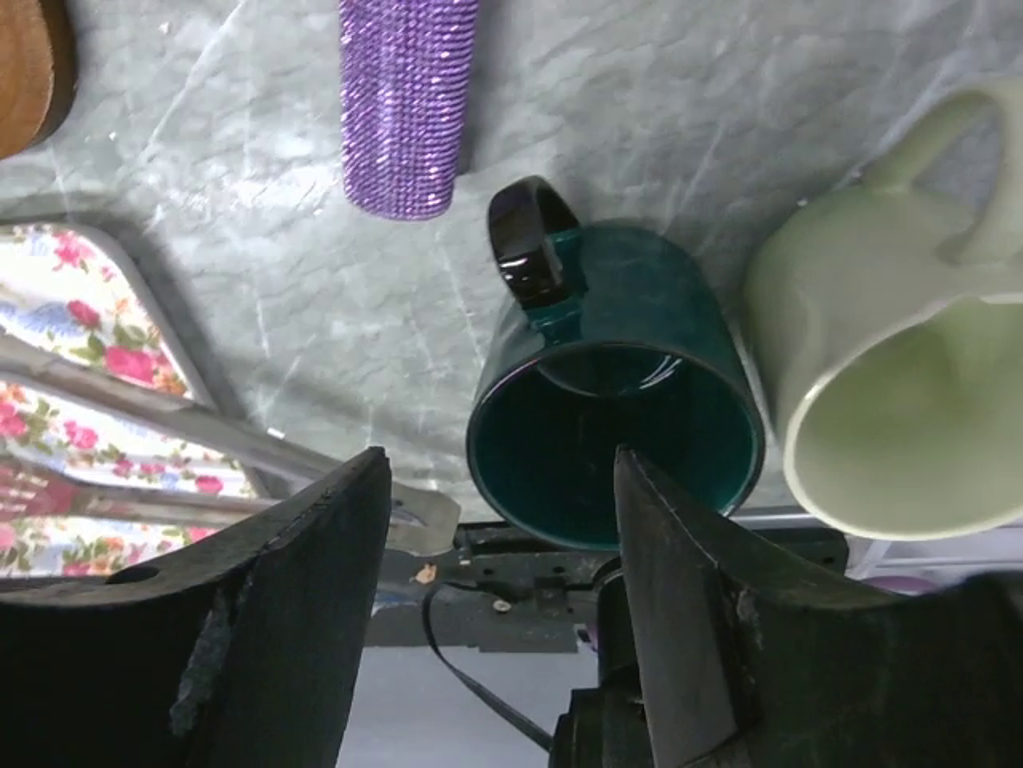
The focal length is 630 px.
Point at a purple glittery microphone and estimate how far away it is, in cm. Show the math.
Position in the image: (406, 48)
Edges: (342, 109), (464, 109)
Span in pixels = 464 - 342 = 122 px
True span: about 3.6 cm
Distance = focal length * true span / span in pixels = 630 * 3.6 / 122 = 18.6 cm
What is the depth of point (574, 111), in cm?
20.9
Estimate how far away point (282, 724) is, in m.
0.08
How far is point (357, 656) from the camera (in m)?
0.12
